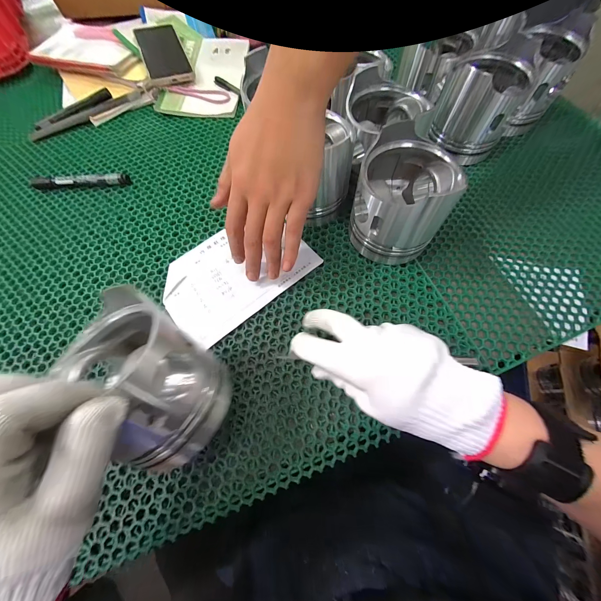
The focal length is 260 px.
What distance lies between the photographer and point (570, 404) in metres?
0.604

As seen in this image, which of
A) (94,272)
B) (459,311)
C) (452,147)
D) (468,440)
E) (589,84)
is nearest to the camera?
(468,440)

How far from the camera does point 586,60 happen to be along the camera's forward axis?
1.306 m

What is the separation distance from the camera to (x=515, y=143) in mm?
397

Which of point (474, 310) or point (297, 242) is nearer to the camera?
point (297, 242)

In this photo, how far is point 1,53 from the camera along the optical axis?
0.477m

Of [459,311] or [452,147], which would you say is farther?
[452,147]

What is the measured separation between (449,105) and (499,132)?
7.7cm

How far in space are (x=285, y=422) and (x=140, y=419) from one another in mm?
138

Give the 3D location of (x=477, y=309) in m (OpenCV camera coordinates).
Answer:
(0.205, 0.011, 0.295)

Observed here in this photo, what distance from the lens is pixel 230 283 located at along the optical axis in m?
0.320

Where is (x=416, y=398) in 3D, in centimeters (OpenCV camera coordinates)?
(8.4, 7.1, 18.5)

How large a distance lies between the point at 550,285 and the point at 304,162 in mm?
322

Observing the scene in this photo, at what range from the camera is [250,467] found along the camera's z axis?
24.5cm

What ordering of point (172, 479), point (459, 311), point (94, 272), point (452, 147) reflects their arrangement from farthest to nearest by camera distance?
point (452, 147), point (94, 272), point (459, 311), point (172, 479)

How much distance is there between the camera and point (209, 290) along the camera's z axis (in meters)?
0.318

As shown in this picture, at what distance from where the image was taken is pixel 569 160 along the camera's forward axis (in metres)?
0.372

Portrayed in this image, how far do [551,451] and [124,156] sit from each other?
2.066 feet

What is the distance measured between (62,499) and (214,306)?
0.205 metres

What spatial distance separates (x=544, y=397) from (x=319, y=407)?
2.566ft

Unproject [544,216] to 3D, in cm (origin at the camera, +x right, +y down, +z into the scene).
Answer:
(32.6, -11.2, 34.0)

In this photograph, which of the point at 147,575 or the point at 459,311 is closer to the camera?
the point at 459,311

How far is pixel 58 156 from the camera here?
16.98 inches
